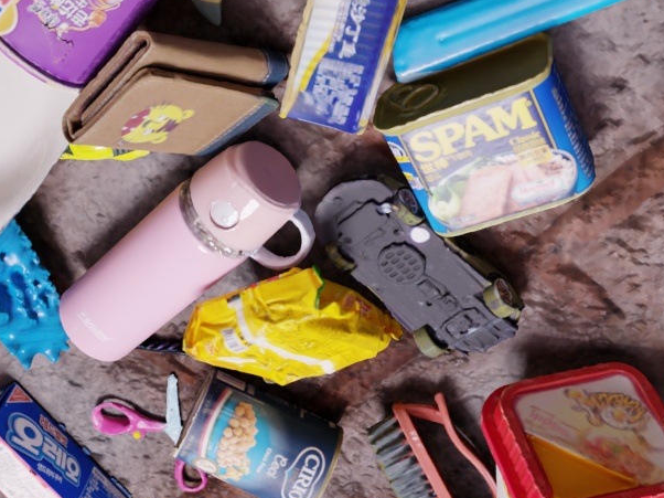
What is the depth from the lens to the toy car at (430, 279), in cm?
64.6
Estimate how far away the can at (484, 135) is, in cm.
57.4
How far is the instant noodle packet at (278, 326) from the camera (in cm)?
67.3
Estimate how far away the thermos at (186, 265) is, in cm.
68.2
